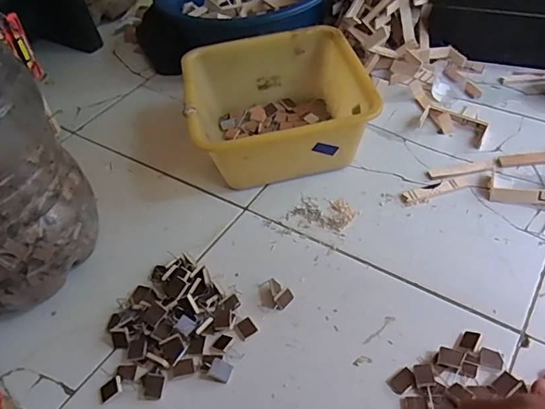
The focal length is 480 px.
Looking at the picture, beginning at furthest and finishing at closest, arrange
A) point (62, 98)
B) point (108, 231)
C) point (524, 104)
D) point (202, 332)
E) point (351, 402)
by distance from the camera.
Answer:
point (62, 98) > point (524, 104) > point (108, 231) > point (202, 332) > point (351, 402)

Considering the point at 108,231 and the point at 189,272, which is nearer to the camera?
the point at 189,272

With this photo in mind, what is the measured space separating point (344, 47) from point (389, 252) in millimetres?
344

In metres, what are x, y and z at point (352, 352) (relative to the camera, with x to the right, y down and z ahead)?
(0.091, 0.168, 0.537)

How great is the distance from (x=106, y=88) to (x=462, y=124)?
0.686m

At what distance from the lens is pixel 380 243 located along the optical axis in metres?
0.633

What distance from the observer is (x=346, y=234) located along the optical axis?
2.137 ft

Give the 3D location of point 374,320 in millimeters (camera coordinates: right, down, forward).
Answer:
(122, 137, 561)

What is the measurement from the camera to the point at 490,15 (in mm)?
824

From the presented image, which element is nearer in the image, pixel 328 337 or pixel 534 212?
pixel 328 337

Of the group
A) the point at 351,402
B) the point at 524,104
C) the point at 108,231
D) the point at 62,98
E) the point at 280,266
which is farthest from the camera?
the point at 62,98

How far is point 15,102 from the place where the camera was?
0.494 meters

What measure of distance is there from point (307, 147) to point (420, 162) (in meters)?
0.190

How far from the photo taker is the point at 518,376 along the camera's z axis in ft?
1.628

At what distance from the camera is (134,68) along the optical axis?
40.29 inches

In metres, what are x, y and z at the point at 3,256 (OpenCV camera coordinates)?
(-0.290, 0.056, 0.531)

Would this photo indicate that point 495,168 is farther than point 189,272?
Yes

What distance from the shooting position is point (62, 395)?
54.0cm

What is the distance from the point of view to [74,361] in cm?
56.6

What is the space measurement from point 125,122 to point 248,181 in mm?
312

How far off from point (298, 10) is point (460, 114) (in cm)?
34.6

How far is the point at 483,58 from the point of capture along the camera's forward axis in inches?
34.80

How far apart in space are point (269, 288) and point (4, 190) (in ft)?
1.016
